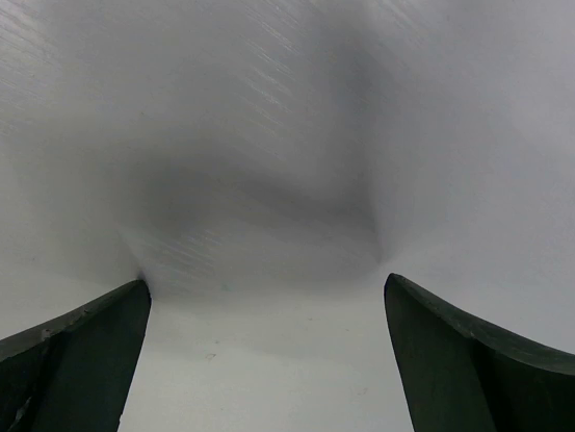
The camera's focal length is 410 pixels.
### Relative to the camera, is point (63, 35) nearer than point (516, 202)? Yes or no?
yes

### So how far away from us is point (408, 174) in this picture? I need it in millimetres. No need to be exact.
132 mm

### Guess how far point (132, 91) is from the lens. I need it in millimetres. No need to be exact.
102 mm

### Please verify whether the lens is less than 300 mm from point (168, 302). Yes or no?
yes

### Distance, point (63, 35) to point (168, 302)? I need it in millimetres. No need to be exact.
94 mm

